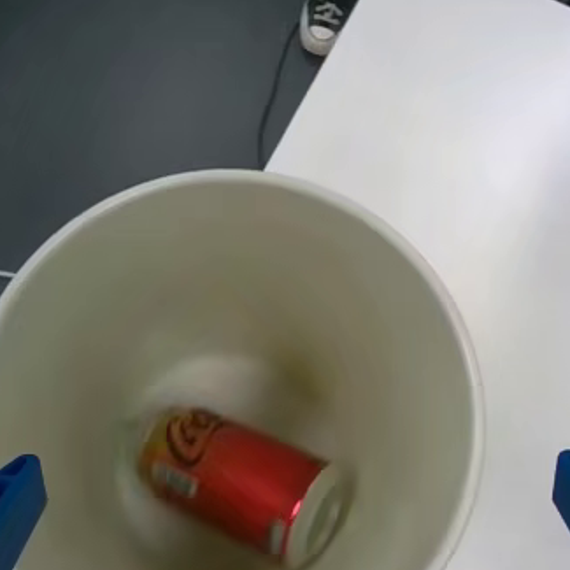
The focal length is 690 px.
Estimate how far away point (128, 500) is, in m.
0.404
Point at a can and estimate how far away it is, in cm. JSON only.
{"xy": [239, 484], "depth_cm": 36.7}
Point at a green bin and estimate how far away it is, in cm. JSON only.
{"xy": [414, 292], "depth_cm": 31.8}
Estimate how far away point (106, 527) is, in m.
0.360
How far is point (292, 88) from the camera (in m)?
1.504
